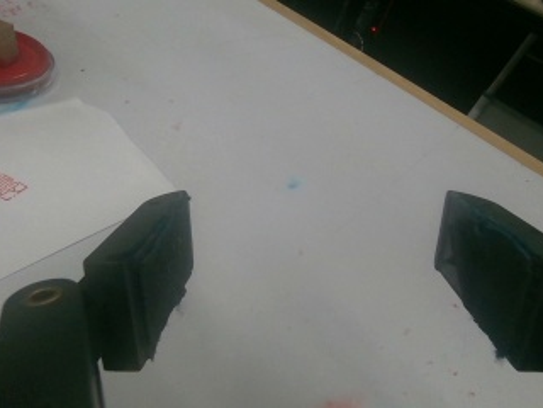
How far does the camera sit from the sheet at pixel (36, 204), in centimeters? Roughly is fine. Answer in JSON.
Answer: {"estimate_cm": 19}
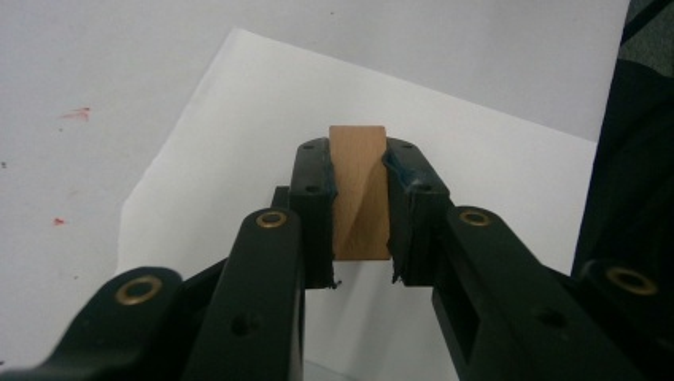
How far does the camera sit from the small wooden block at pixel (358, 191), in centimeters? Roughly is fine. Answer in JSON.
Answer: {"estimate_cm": 10}
